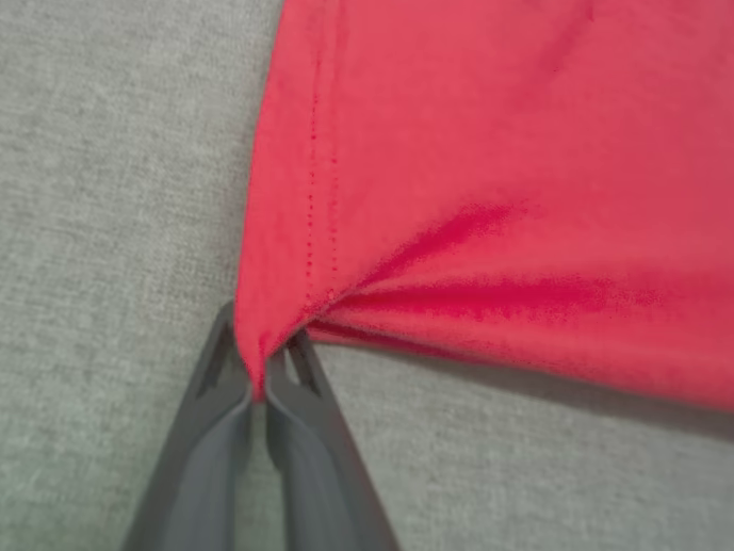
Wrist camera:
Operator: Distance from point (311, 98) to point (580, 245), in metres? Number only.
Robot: 0.077
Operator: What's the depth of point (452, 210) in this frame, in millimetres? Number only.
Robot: 132
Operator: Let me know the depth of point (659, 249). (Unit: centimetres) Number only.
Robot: 14.7
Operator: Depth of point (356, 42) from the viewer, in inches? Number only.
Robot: 6.4
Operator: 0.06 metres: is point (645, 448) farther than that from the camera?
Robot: yes
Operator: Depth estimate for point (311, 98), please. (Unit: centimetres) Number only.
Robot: 14.0
